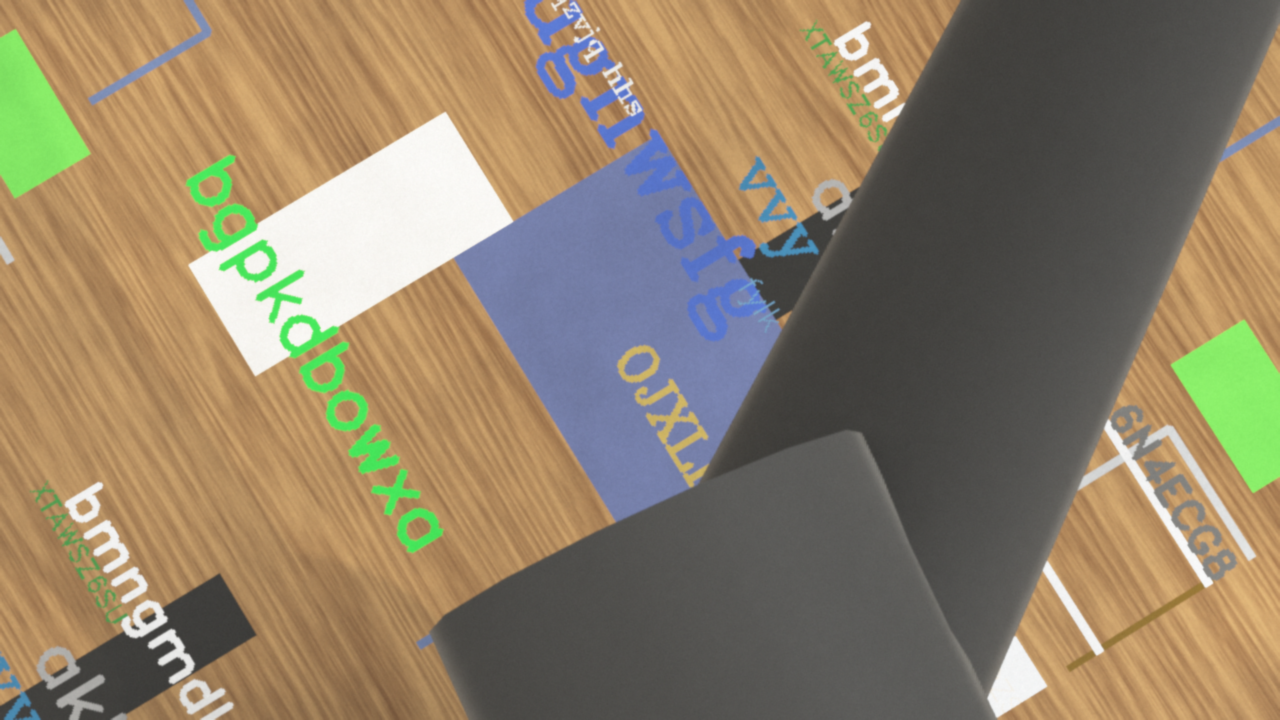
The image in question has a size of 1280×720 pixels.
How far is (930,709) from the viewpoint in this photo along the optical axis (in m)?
0.406

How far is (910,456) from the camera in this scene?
434 millimetres

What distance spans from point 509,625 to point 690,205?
15.13 inches

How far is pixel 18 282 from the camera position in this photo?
781mm

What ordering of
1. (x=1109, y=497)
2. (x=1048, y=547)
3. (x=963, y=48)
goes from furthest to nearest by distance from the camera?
(x=1109, y=497) → (x=963, y=48) → (x=1048, y=547)

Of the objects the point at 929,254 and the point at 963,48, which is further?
the point at 963,48

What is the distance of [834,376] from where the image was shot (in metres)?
0.445

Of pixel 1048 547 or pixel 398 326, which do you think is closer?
pixel 1048 547

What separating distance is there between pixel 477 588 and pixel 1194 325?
17.3 centimetres

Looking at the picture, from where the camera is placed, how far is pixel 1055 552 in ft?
2.536

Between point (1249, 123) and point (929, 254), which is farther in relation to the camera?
point (1249, 123)

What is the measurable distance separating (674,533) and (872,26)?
0.405m

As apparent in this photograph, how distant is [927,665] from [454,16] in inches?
15.96

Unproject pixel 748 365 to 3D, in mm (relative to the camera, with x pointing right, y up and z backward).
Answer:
(25, -1, -779)

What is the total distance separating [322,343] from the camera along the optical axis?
77.9cm

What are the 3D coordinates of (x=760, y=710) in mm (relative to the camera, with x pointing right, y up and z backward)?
(14, -41, -398)

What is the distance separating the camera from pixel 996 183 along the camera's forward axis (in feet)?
1.540

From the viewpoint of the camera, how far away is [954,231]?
0.463 metres

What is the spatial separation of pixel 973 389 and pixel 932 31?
0.357 metres

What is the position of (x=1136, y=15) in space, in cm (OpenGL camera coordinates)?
(7.2, 5.0, -49.9)

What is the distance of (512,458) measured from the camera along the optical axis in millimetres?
775

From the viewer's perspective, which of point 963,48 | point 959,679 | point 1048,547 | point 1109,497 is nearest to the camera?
point 959,679
